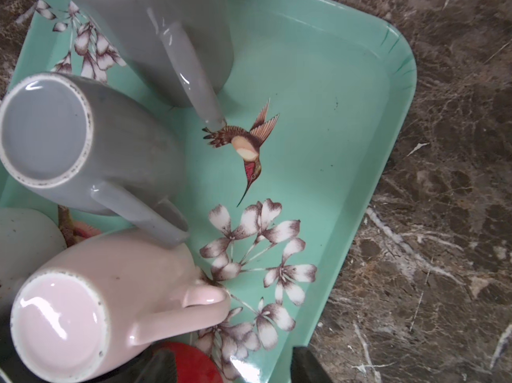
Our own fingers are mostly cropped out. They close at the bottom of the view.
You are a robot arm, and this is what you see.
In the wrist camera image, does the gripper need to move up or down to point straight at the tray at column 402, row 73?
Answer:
up
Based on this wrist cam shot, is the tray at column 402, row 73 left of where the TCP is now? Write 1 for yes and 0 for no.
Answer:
0
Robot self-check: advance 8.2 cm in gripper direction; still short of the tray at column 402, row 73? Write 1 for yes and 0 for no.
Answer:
1
